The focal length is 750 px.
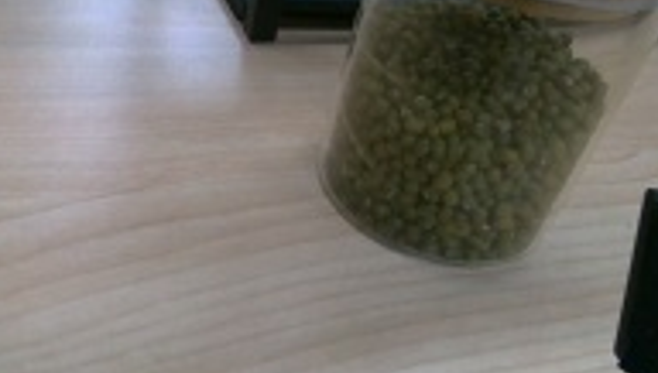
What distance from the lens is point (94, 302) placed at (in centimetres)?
16.0

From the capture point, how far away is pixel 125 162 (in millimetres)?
199

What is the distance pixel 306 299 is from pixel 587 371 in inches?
2.55

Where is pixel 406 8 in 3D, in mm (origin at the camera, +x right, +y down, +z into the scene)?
(16, -40, 170)

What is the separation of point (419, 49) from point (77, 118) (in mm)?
101

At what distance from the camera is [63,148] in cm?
19.8

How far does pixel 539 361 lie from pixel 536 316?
0.014 m

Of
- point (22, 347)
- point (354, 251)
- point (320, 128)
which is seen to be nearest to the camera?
point (22, 347)

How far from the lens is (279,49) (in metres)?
0.267

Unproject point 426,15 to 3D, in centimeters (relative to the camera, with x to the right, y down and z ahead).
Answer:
(2.0, -3.7, 16.7)

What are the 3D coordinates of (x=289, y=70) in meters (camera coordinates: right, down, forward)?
(-0.014, -0.040, 0.257)

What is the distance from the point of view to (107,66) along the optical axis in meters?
0.234

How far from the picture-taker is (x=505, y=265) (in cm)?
20.4

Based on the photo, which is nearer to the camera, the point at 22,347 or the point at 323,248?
the point at 22,347

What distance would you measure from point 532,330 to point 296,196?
0.066m

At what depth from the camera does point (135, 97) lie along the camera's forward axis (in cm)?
22.4

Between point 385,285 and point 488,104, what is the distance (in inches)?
1.97

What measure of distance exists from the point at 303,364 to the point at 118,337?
4.0 cm

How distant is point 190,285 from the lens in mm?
172

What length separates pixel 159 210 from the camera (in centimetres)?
18.9

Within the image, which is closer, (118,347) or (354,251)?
(118,347)

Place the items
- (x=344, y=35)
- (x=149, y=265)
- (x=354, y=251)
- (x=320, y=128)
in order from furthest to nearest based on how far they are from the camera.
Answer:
(x=344, y=35)
(x=320, y=128)
(x=354, y=251)
(x=149, y=265)

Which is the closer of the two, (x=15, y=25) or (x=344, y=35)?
(x=15, y=25)
